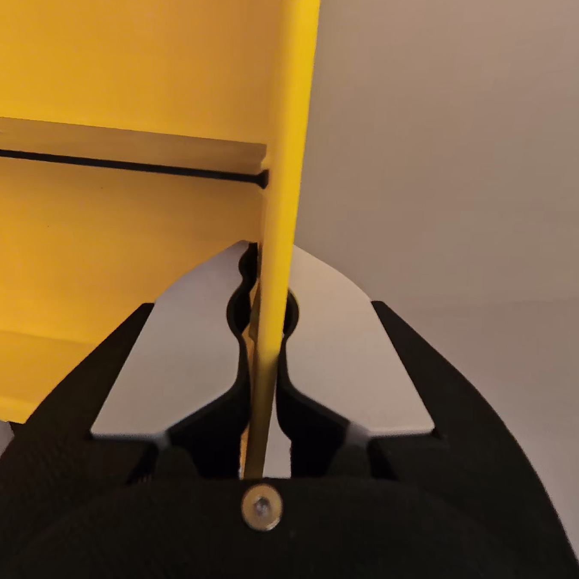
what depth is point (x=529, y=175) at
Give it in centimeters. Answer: 15.4
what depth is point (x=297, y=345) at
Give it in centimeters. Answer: 8.4
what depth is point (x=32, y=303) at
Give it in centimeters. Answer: 19.9
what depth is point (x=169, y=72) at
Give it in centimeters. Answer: 13.8
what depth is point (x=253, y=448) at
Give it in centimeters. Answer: 11.1
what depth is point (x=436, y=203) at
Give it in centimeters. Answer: 16.2
